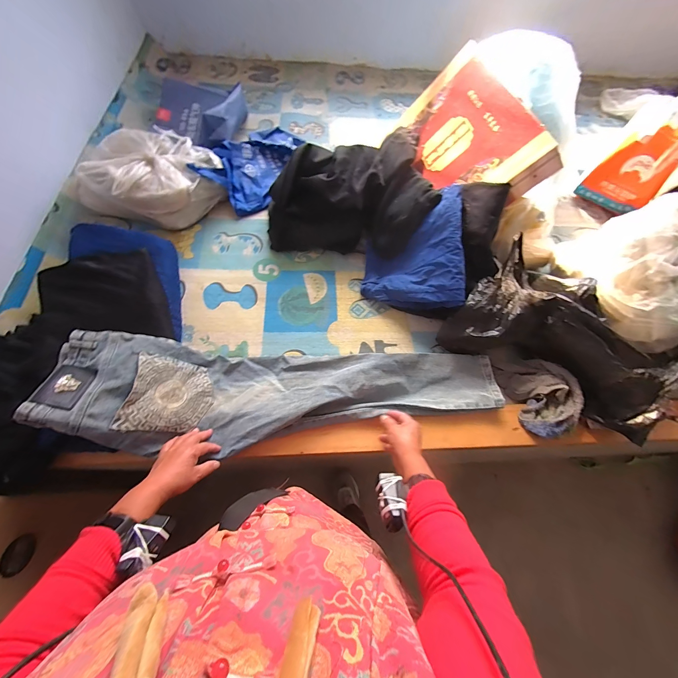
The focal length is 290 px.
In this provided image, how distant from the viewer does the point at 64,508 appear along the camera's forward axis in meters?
0.602

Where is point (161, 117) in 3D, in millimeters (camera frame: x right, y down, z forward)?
(-679, -850, 1109)

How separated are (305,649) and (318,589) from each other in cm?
5.0

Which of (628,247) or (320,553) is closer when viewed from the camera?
(320,553)

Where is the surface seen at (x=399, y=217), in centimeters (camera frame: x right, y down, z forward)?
(16.3, -32.5, 77.7)

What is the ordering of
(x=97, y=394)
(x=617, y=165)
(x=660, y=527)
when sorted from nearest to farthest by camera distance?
(x=97, y=394) → (x=617, y=165) → (x=660, y=527)

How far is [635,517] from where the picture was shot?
127.2 centimetres

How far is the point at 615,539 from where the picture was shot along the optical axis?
1.244m

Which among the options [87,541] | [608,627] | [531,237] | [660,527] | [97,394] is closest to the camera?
[87,541]

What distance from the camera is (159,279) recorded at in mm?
712

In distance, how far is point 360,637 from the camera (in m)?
0.188

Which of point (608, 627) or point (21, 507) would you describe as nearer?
point (21, 507)

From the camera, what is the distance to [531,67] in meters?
0.824

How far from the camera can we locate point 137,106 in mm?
1090

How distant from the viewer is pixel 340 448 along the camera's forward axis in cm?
63.0

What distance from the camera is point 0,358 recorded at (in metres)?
0.555

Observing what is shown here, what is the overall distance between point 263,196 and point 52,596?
38.88 inches

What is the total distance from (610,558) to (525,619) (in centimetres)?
44.1

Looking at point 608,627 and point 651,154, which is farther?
point 608,627

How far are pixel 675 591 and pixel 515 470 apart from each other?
2.112 ft

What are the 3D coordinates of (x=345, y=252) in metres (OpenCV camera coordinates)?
(0.020, -0.266, 0.889)

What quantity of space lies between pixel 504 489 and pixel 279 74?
2.230m

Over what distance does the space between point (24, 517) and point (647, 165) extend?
180.2 cm
